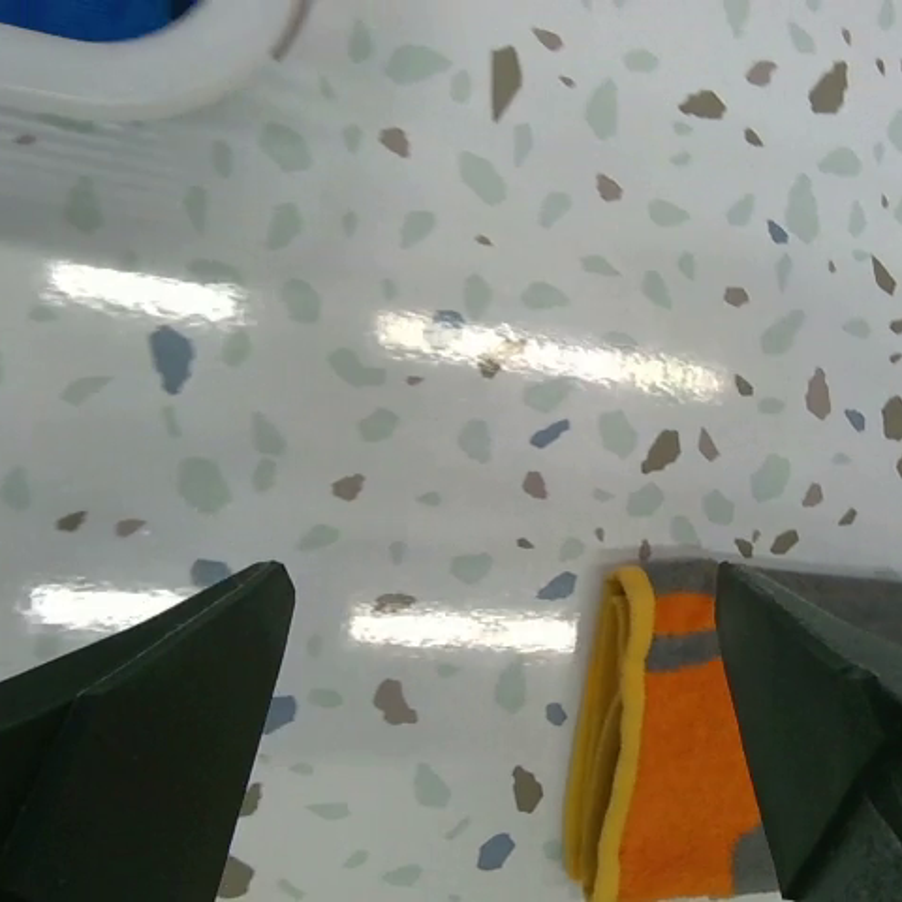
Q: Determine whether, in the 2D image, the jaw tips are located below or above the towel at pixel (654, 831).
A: above
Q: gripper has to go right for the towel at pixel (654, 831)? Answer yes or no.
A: yes
